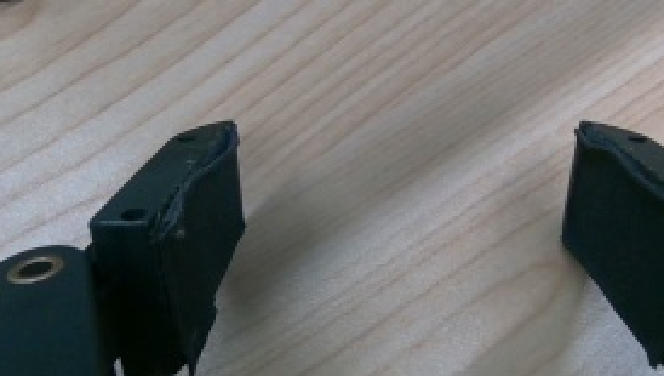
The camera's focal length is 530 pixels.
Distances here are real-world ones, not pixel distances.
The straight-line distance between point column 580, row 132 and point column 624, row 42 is 4.9 centimeters.
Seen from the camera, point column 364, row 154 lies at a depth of 11.3 centimeters.
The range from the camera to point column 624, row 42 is 12.0 centimeters.
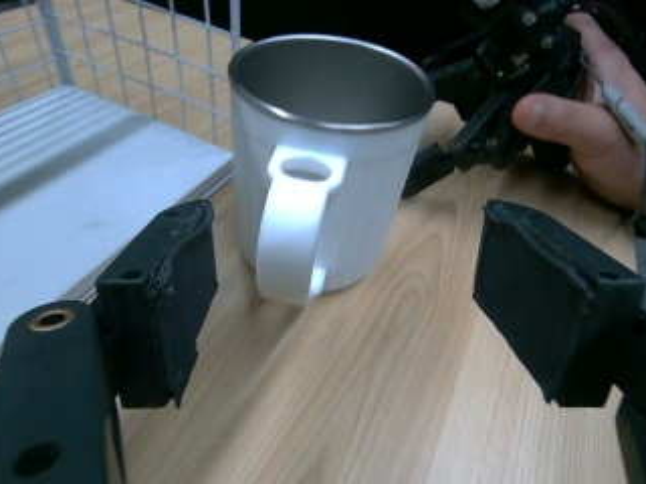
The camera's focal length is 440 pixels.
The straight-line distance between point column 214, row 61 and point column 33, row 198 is 23.8 centimeters.
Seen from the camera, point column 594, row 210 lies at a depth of 31.1 centimeters.
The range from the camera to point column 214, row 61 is 41.1 centimeters.
